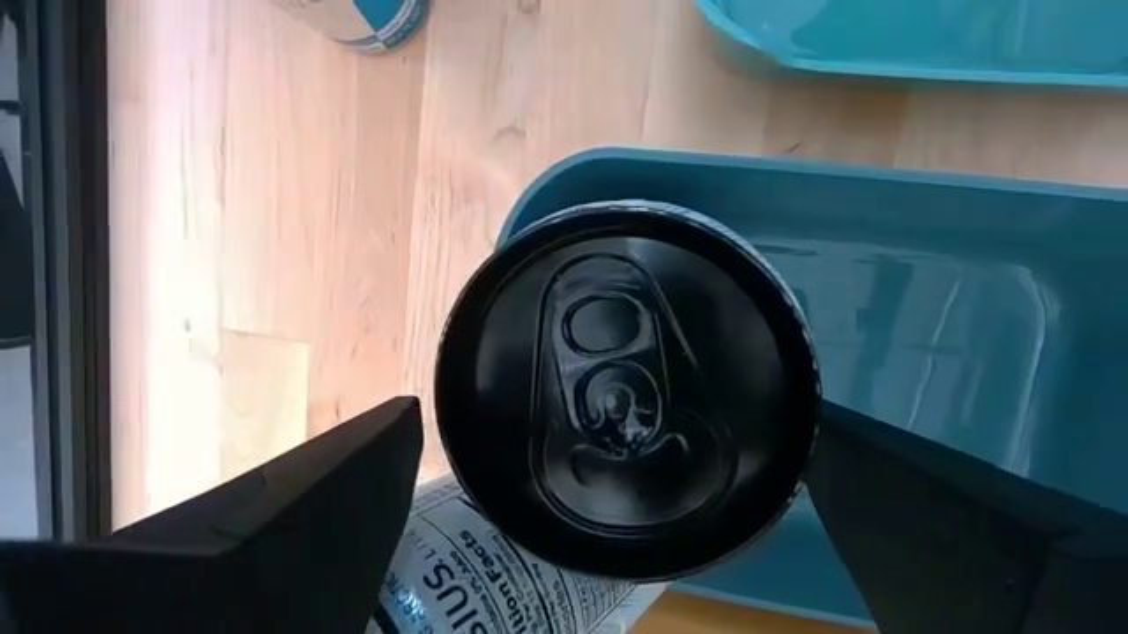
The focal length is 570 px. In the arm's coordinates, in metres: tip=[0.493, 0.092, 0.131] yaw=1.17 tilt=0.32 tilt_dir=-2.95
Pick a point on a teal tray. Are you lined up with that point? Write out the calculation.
Teal tray: at (954, 272)
Where the gripper would land: (621, 422)
Error right in the picture ≈ 0.111 m
Error up in the picture ≈ 0.028 m
Picture right, in the arm's axes = (cos(yaw), sin(yaw)) = (cos(1.17), sin(1.17)) = (0.390, 0.921)
Picture up, in the arm's axes = (-sin(yaw), cos(yaw)) = (-0.921, 0.390)
Move = error right × picture right + error up × picture up = 0.111 × (0.390, 0.921) + 0.028 × (-0.921, 0.390) = (0.018, 0.113) m
New position = tip + move = (0.493, 0.092) + (0.018, 0.113) = (0.511, 0.205) m
Distance to move = √(0.018² + 0.113²) = 0.114 m
Lined up (within 0.02 m)? 0.114 ≥ 0.02, so no
